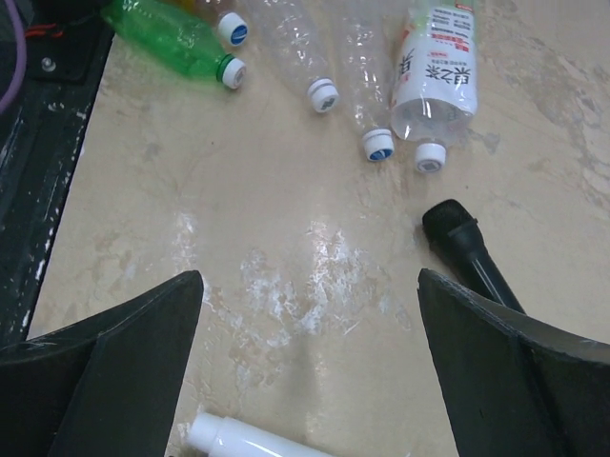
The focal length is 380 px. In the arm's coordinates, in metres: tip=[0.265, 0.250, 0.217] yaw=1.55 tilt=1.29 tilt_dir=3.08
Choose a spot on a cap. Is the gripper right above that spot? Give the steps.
Cap: pixel (322, 94)
Going straight down, the gripper lands at: (285, 344)
Offset right in the image ≈ 0.030 m
Offset up in the image ≈ 0.245 m
Image right, in the arm's axes = (cos(yaw), sin(yaw)) = (cos(1.55), sin(1.55)) = (0.021, 1.000)
Image up, in the arm's axes = (-sin(yaw), cos(yaw)) = (-1.000, 0.021)
Move = offset right · image right + offset up · image up = 0.030 · (0.021, 1.000) + 0.245 · (-1.000, 0.021) = (-0.244, 0.035) m
Target = tip + move = (0.265, 0.250) + (-0.244, 0.035) = (0.021, 0.285) m
Length of the move = √((-0.244)² + 0.035²) = 0.246 m
Lined up (within 0.02 m)? 0.246 ≥ 0.02, so no
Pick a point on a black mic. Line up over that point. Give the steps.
Black mic: pixel (454, 235)
Going straight down, the gripper lands at: (285, 344)
Offset right in the image ≈ 0.151 m
Offset up in the image ≈ 0.092 m
Image right, in the arm's axes = (cos(yaw), sin(yaw)) = (cos(1.55), sin(1.55)) = (0.021, 1.000)
Image up, in the arm's axes = (-sin(yaw), cos(yaw)) = (-1.000, 0.021)
Move = offset right · image right + offset up · image up = 0.151 · (0.021, 1.000) + 0.092 · (-1.000, 0.021) = (-0.089, 0.153) m
Target = tip + move = (0.265, 0.250) + (-0.089, 0.153) = (0.176, 0.403) m
Length of the move = √((-0.089)² + 0.153²) = 0.177 m
Lined up before moving (within 0.02 m)? 0.177 ≥ 0.02, so no
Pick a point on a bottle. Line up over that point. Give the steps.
Bottle: pixel (435, 104)
Going straight down, the gripper lands at: (285, 344)
Offset right in the image ≈ 0.138 m
Offset up in the image ≈ 0.221 m
Image right, in the arm's axes = (cos(yaw), sin(yaw)) = (cos(1.55), sin(1.55)) = (0.021, 1.000)
Image up, in the arm's axes = (-sin(yaw), cos(yaw)) = (-1.000, 0.021)
Move = offset right · image right + offset up · image up = 0.138 · (0.021, 1.000) + 0.221 · (-1.000, 0.021) = (-0.218, 0.143) m
Target = tip + move = (0.265, 0.250) + (-0.218, 0.143) = (0.047, 0.393) m
Length of the move = √((-0.218)² + 0.143²) = 0.261 m
Lined up before moving (within 0.02 m)? 0.261 ≥ 0.02, so no
